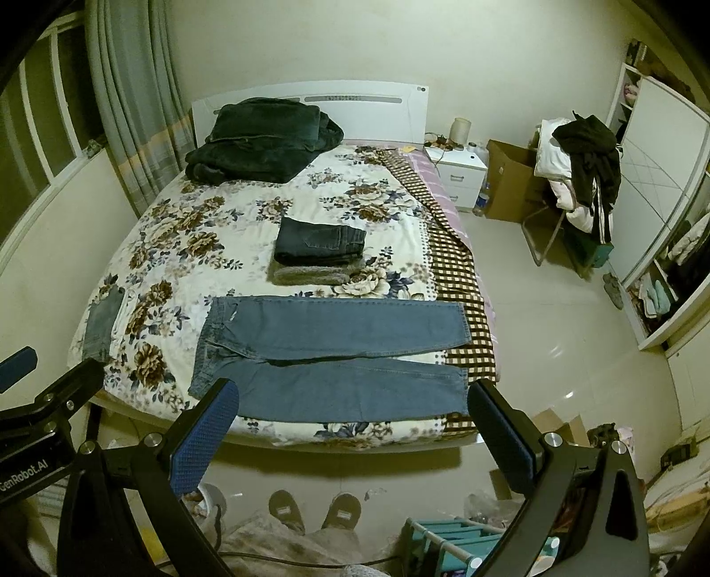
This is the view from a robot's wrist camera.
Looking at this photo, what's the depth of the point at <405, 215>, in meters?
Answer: From the viewpoint of this photo, the point at <405, 215> is 1.2m away.
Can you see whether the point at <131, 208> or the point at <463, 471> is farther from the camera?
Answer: Of the point at <131, 208> and the point at <463, 471>, the one with the larger depth is the point at <131, 208>.
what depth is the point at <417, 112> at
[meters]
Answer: Looking through the camera, the point at <417, 112> is about 1.6m away.
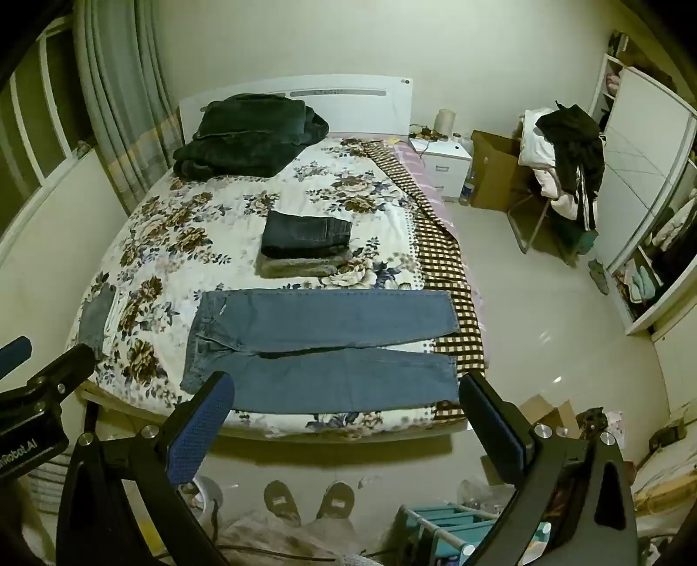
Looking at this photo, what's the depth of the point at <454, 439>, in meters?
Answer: From the viewpoint of this photo, the point at <454, 439> is 1.0m away.
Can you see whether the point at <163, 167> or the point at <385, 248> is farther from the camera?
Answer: Of the point at <163, 167> and the point at <385, 248>, the one with the larger depth is the point at <163, 167>.
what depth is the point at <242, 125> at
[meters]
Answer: Looking through the camera, the point at <242, 125> is about 1.3m away.
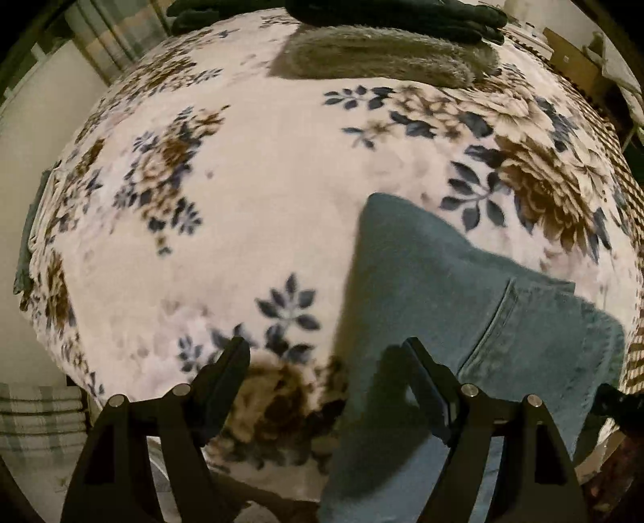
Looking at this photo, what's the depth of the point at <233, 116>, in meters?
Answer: From the viewpoint of this photo, the point at <233, 116> is 0.3m away.
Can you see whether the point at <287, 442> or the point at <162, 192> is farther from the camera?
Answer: Of the point at <287, 442> and the point at <162, 192>, the one with the larger depth is the point at <162, 192>.
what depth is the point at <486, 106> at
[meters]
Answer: Looking through the camera, the point at <486, 106> is about 0.2m away.
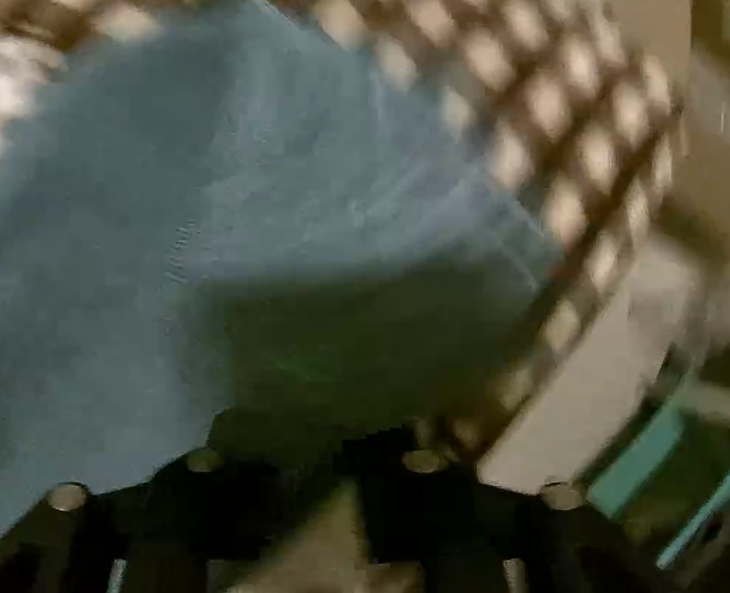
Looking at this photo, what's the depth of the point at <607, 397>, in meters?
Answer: From the viewpoint of this photo, the point at <607, 397> is 0.5m away.
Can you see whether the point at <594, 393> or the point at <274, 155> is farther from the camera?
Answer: Of the point at <594, 393> and the point at <274, 155>, the one with the larger depth is the point at <594, 393>.
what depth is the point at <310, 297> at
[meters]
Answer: Looking through the camera, the point at <310, 297> is about 0.1m away.
